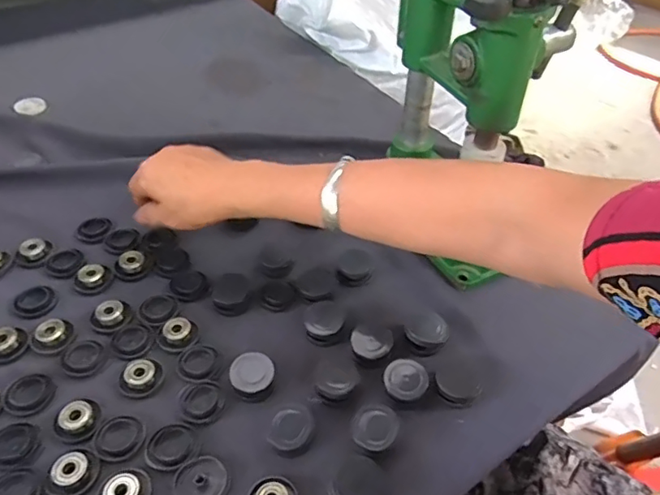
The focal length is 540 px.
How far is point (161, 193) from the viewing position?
45.2 centimetres

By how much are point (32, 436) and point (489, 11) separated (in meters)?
0.44

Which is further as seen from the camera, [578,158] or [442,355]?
[578,158]

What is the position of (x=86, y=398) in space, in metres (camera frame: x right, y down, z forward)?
(-0.179, 0.112, 0.410)

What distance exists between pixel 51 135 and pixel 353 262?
39.6 centimetres

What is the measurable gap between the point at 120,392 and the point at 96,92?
45.6 centimetres

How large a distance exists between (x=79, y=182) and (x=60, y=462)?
315 mm

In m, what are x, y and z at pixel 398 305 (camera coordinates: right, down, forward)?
(0.060, 0.051, 0.474)

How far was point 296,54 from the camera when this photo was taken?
0.82 meters

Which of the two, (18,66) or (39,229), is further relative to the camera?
(18,66)

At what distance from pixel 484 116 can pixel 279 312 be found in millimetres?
240

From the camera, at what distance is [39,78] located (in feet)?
2.39

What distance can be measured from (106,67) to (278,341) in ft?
1.72

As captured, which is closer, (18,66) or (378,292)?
(378,292)

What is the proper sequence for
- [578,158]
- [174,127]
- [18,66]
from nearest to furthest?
[174,127] → [18,66] → [578,158]

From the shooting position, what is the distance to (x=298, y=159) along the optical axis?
0.64 metres

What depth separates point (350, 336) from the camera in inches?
17.54

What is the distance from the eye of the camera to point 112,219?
0.56m

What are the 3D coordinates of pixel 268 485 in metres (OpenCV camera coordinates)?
(-0.040, 0.156, 0.360)

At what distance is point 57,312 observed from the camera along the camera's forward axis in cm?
47.0

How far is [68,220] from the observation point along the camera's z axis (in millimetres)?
556

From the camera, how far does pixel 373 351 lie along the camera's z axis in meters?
0.43

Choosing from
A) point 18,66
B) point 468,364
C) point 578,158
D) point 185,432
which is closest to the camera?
point 185,432
